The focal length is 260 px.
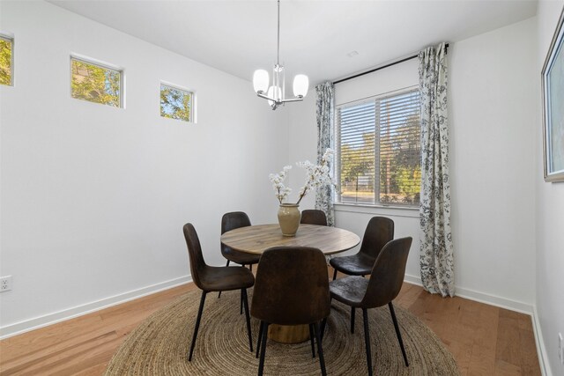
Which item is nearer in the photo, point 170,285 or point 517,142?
point 517,142

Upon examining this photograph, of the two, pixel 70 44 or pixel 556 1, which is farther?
pixel 70 44

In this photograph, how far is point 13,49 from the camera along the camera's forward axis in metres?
2.09

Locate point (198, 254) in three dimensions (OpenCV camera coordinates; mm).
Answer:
(-621, 493, 1920)

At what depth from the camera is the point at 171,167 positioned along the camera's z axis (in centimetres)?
306

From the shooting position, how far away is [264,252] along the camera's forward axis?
4.35 ft

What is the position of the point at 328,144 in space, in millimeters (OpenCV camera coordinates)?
(697, -651, 3879)

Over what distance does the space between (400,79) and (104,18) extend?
3288 mm

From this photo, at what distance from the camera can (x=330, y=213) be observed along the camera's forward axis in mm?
3867

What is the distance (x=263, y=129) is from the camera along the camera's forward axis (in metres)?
4.11

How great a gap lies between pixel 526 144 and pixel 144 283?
412 cm

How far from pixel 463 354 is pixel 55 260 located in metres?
3.38

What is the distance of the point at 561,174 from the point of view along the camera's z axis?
1276 mm

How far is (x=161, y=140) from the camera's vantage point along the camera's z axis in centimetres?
298

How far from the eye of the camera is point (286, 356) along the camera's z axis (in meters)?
1.81

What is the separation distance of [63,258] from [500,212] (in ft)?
13.7

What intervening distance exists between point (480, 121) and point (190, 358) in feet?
11.1

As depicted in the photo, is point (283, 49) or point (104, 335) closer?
point (104, 335)

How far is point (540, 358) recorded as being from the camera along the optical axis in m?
1.76

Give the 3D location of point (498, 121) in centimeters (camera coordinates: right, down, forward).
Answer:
(215, -67, 256)

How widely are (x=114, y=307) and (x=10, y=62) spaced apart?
2.33 m

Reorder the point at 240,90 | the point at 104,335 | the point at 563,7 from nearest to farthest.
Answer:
the point at 563,7 < the point at 104,335 < the point at 240,90

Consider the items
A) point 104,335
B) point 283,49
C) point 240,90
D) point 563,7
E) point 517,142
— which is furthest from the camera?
point 240,90
